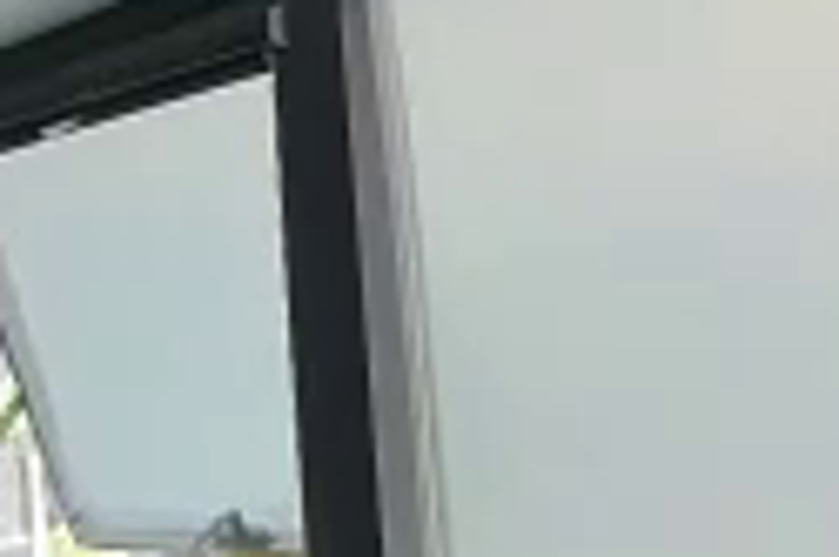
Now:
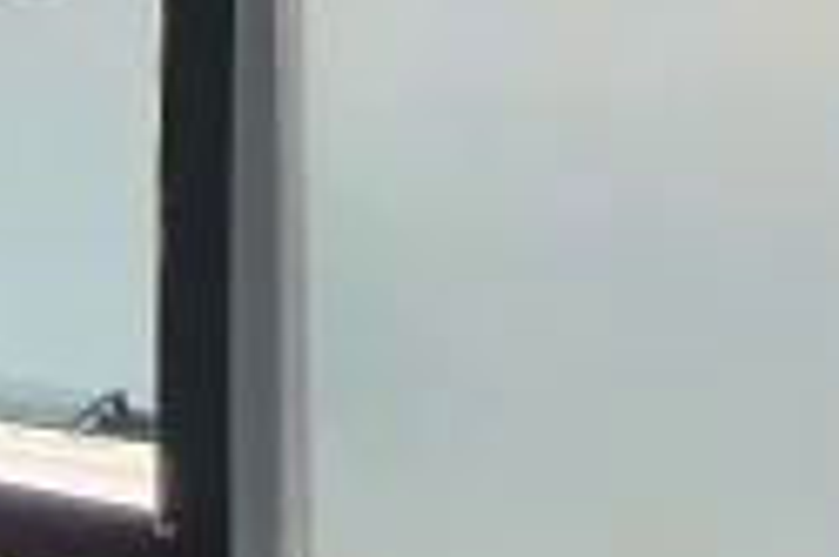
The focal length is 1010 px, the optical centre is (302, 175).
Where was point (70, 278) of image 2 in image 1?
[184, 410]
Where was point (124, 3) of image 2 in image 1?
[233, 147]
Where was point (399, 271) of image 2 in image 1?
[520, 375]
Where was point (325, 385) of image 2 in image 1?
[458, 487]
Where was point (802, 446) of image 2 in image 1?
out of view
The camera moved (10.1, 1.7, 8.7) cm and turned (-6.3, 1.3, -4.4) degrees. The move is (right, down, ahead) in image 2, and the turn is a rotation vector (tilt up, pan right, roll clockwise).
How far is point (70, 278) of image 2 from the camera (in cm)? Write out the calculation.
Match in image 1: (184, 410)
Lens distortion: small
Corrected for the turn = (184, 410) rotated by (6.3, -1.3, 4.4) degrees = (150, 286)
Parallax in x = 150 − 70 = 80 px
Pixels from centre = 150 − 302 = -152 px
Depth = (focal length × move right − pixels from centre × move ahead) / parallax = (1010 × 10.1 − (-152) × 8.7) / 80 = (10201 − (-1322.4)) / 80 = 11523.4 / 80 = 144.0 cm
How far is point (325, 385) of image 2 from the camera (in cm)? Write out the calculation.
Match in image 1: (458, 487)
Lens distortion: too large to triangulate
Estimated depth ≈ 103.6 cm
